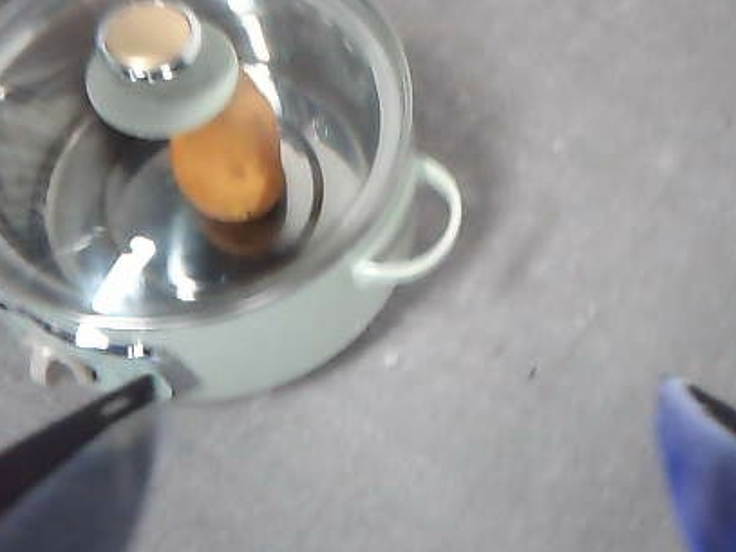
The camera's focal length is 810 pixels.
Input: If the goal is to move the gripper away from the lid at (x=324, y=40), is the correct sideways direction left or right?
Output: right
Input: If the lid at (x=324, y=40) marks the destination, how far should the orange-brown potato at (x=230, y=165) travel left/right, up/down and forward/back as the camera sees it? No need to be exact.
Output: right by 48 millimetres, up by 75 millimetres, forward by 29 millimetres
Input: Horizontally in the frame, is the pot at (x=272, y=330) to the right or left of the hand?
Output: left
